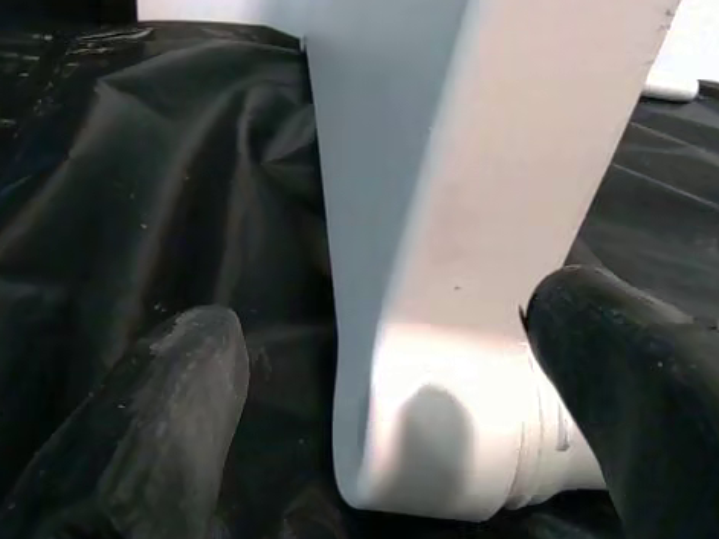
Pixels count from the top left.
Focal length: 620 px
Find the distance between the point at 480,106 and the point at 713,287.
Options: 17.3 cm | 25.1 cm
25.1 cm
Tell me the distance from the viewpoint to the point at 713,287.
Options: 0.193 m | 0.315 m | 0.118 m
0.315 m
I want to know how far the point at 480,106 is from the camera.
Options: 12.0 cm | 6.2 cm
12.0 cm
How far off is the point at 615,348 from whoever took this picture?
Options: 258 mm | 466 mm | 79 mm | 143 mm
79 mm
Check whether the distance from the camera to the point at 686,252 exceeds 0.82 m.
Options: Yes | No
No
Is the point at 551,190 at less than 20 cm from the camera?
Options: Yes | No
Yes
